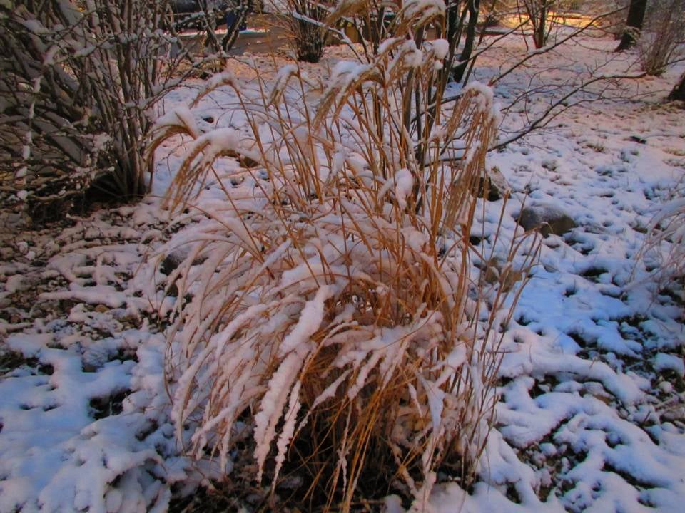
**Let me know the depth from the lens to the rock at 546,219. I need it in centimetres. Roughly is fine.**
278 cm.

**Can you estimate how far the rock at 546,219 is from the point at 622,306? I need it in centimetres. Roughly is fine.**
60 cm.

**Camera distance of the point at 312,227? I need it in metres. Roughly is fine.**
1.52 m.

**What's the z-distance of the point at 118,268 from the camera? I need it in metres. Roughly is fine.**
2.38 m.

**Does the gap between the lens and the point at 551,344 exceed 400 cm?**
No.

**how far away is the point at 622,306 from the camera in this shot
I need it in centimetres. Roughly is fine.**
233 cm.

